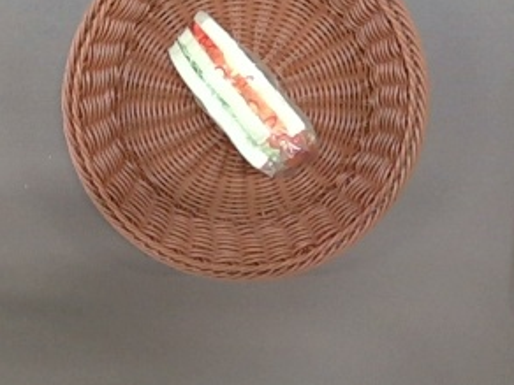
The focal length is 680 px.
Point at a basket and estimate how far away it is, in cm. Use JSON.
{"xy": [143, 180], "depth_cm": 60.8}
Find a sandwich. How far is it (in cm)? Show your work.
Location: (240, 94)
Opposite edges: (211, 116), (264, 71)
Span in the image = sqrt((264 - 211)^2 + (116 - 71)^2) = 70 px
True span: about 5.2 cm
Depth = focal length * true span / span in the image = 680 * 5.2 / 70 = 50.5 cm
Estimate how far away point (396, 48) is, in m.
0.544
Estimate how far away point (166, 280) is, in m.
0.644
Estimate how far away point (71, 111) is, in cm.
55.5
